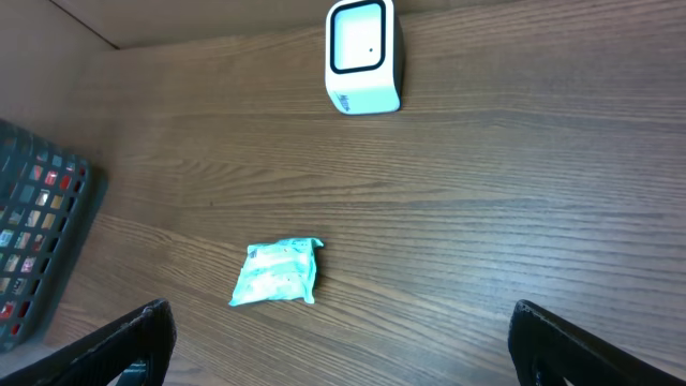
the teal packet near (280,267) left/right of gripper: left
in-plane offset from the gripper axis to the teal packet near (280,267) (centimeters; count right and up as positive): -7, -19
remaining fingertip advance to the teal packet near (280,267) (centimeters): 27
